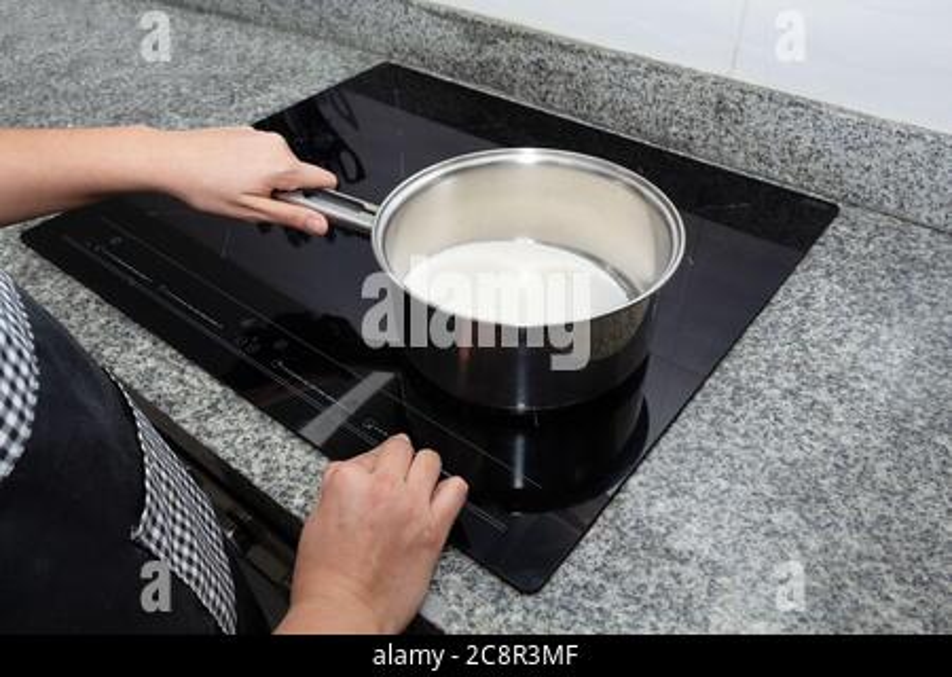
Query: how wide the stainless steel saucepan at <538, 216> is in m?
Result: 0.175 m
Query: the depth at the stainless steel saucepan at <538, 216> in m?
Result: 0.838 m
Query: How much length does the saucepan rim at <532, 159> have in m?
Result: 0.193 m
